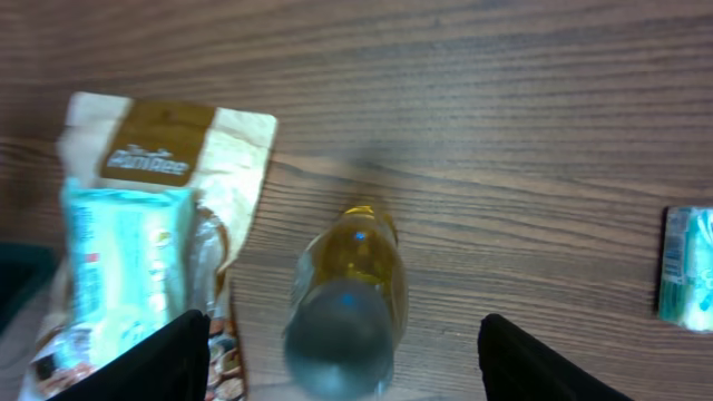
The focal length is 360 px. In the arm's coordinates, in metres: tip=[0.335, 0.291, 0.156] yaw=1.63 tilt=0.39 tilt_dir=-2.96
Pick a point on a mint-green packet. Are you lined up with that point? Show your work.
Mint-green packet: at (686, 257)
Where the gripper would land: (365, 238)
Gap right in the image ≈ 0.200 m
Gap up in the image ≈ -0.005 m
Image right, in the arm's axes = (cos(yaw), sin(yaw)) = (cos(1.63), sin(1.63)) = (-0.059, 0.998)
Image up, in the arm's axes = (-sin(yaw), cos(yaw)) = (-0.998, -0.059)
Move = gap right * image right + gap up * image up = 0.200 * (-0.059, 0.998) + (-0.005) * (-0.998, -0.059) = (-0.007, 0.200) m
New position = tip + move = (0.335, 0.291) + (-0.007, 0.200) = (0.328, 0.491) m
Length of the move = sqrt((-0.007)^2 + 0.200^2) = 0.200 m
Lined up (within 0.02 m)? 0.200 >= 0.02, so no
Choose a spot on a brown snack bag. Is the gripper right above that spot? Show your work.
Brown snack bag: at (142, 145)
Where the gripper would land: (365, 238)
Gap right in the image ≈ -0.155 m
Gap up in the image ≈ 0.066 m
Image right, in the arm's axes = (cos(yaw), sin(yaw)) = (cos(1.63), sin(1.63)) = (-0.059, 0.998)
Image up, in the arm's axes = (-sin(yaw), cos(yaw)) = (-0.998, -0.059)
Move = gap right * image right + gap up * image up = -0.155 * (-0.059, 0.998) + 0.066 * (-0.998, -0.059) = (-0.057, -0.159) m
New position = tip + move = (0.335, 0.291) + (-0.057, -0.159) = (0.278, 0.132) m
Length of the move = sqrt((-0.057)^2 + (-0.159)^2) = 0.169 m
Lined up (within 0.02 m)? 0.169 >= 0.02, so no
